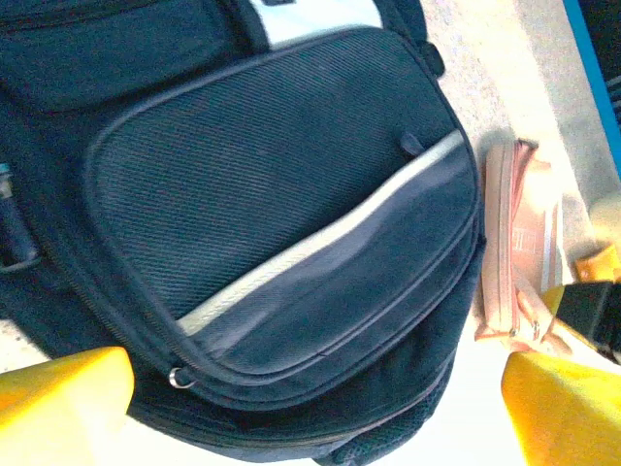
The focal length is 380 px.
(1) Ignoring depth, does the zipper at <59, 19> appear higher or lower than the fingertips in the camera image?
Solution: higher
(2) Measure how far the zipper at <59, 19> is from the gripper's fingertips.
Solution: 199mm
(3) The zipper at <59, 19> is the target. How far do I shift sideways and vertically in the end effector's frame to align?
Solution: left 123mm and up 82mm
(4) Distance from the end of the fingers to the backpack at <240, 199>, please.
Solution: 119mm
